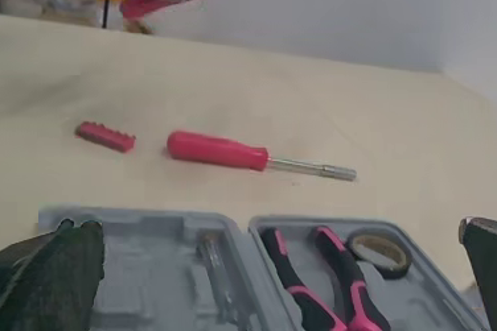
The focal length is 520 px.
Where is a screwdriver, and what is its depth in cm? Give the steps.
Pixel: (187, 147)
Edge pixels: (168, 143), (356, 177)
Span in the image = sqrt((356 - 168)**2 + (177 - 143)**2) = 191 px
Actual span ~ 17.2 cm
Distance = focal length * actual span / span in the image = 520 * 17.2 / 191 = 46.8 cm
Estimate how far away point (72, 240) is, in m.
0.081
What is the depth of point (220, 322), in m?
0.261
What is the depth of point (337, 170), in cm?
47.3
